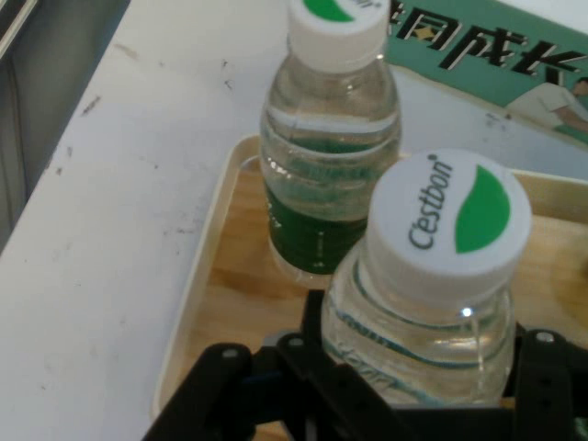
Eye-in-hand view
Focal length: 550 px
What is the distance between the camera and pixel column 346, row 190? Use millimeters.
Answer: Around 223 millimeters
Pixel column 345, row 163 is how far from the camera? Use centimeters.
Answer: Around 21.2 centimeters
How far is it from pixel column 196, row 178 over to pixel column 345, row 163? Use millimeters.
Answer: Around 183 millimeters
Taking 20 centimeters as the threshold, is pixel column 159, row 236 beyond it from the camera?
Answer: Yes
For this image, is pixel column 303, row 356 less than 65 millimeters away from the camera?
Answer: No
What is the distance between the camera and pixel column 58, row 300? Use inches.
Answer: Around 13.2 inches
